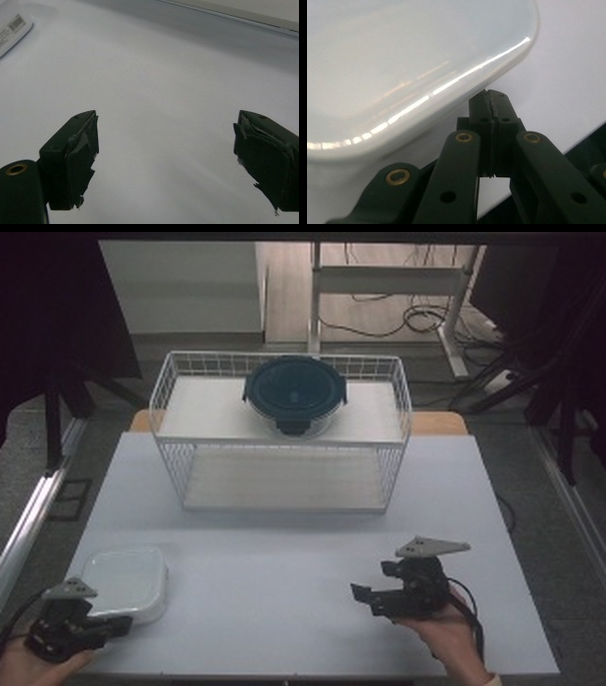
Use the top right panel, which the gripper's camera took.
The camera's distance to the spot at (560, 83) is greater than its distance to the spot at (405, 172) by 101 millimetres.
In this image, the depth of the spot at (565, 87) is roughly 166 millimetres.
The camera sees the spot at (538, 43) at a depth of 171 millimetres.
The spot at (544, 129) is at a depth of 152 millimetres.
The spot at (405, 172) lies at a distance from the spot at (538, 43) of about 158 millimetres.
The spot at (539, 60) appears at a camera distance of 167 millimetres.
